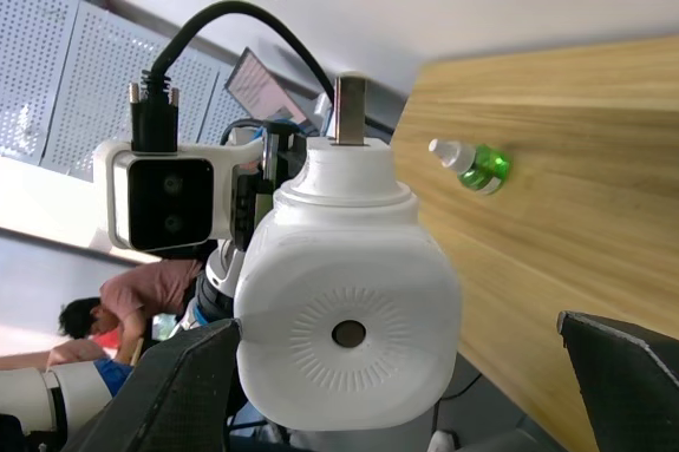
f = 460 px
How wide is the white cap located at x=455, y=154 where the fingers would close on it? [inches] 1.0in
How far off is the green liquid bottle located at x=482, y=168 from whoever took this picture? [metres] 0.435m
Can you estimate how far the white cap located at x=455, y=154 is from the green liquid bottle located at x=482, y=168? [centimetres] 3.0cm
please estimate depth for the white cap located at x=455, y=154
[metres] 0.428m
